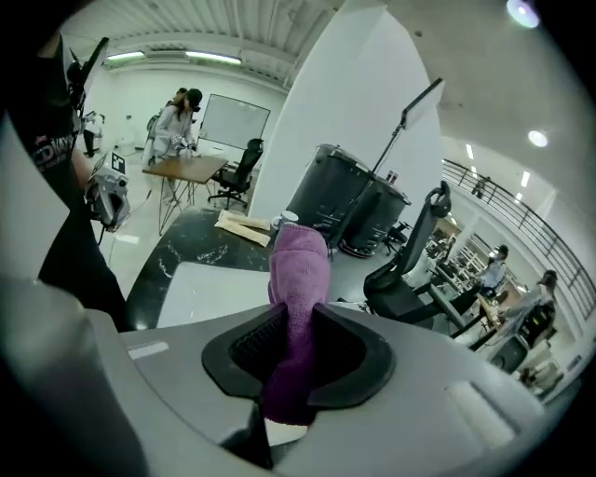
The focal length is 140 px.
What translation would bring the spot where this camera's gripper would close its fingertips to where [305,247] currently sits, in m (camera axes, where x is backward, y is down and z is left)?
(-0.014, -0.043, -0.012)

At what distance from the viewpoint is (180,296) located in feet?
0.848

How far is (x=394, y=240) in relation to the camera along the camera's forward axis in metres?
2.713

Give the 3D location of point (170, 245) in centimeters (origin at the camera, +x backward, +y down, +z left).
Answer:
(-32.9, 2.9, 38.0)

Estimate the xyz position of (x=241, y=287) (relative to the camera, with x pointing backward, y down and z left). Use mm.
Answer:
(-363, 144, 162)

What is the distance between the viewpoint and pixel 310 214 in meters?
1.279

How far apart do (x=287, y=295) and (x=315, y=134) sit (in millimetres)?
972

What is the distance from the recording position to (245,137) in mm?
2428

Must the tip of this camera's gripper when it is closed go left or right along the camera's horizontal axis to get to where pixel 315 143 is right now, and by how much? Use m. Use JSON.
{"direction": "right", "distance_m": 0.105}

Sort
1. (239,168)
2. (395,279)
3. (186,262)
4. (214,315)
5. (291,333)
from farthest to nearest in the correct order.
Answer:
(239,168), (395,279), (186,262), (214,315), (291,333)

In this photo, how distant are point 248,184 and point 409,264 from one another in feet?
7.345

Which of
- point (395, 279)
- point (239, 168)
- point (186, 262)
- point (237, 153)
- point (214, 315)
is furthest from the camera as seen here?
point (237, 153)

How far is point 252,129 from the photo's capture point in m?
2.375

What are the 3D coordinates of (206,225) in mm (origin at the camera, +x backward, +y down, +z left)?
(-458, -35, 341)

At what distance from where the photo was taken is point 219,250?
15.97 inches

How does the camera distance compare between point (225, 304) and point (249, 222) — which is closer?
point (225, 304)

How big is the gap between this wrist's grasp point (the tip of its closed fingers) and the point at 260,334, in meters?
0.037

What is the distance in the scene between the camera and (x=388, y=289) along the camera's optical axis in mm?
783

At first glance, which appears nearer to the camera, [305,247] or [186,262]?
[305,247]

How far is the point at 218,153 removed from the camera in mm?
2511

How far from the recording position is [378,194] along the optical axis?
1506 millimetres

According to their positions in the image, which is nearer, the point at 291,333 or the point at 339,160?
the point at 291,333

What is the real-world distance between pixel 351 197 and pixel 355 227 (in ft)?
2.046

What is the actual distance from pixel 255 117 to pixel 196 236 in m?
3.027

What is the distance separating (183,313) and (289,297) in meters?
0.309

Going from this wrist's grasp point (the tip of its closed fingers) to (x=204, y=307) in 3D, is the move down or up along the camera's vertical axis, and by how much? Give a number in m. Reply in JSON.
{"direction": "down", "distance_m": 0.117}

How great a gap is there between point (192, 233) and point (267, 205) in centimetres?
62.9
